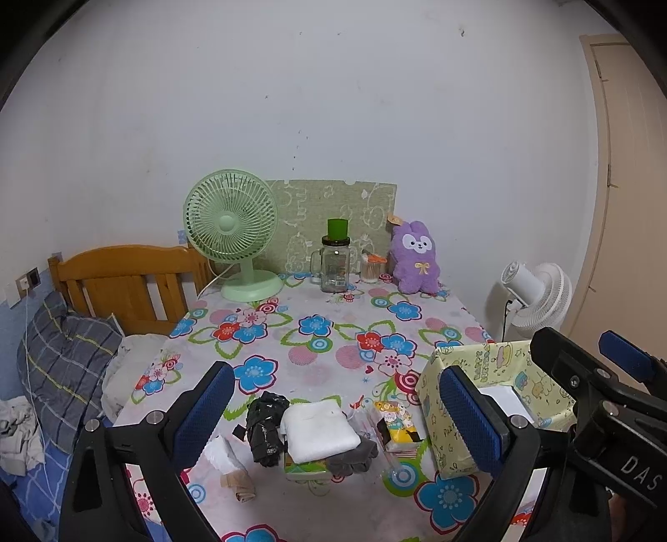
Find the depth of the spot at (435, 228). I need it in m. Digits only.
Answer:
0.767
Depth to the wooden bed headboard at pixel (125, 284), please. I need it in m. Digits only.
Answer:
0.712
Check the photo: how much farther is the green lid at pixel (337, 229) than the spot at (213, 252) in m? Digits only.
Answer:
0.089
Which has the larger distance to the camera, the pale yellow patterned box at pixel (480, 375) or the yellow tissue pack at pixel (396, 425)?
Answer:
pale yellow patterned box
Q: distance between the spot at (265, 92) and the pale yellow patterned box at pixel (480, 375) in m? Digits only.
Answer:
0.837
